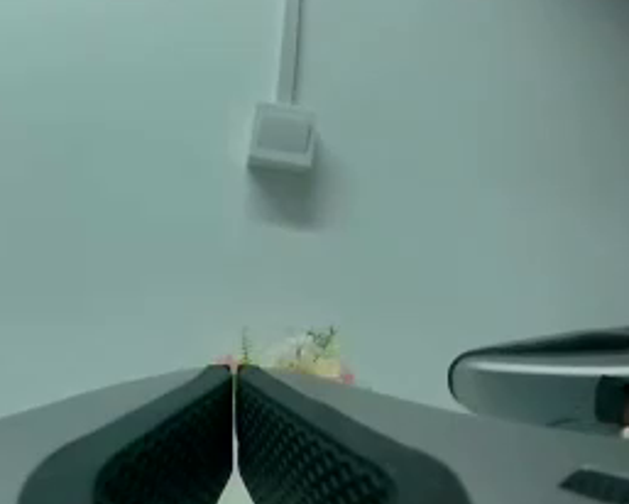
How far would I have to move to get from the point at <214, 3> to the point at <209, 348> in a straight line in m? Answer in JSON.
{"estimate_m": 0.521}
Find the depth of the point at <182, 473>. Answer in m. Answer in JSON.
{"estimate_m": 0.086}
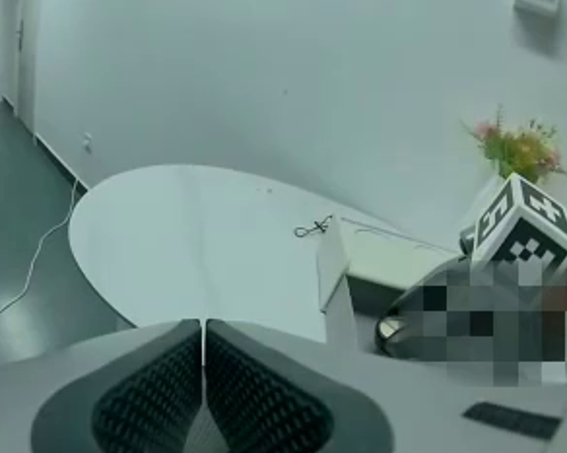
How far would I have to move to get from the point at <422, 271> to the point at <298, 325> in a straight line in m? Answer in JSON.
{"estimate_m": 0.195}
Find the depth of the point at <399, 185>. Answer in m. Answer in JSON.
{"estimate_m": 0.697}
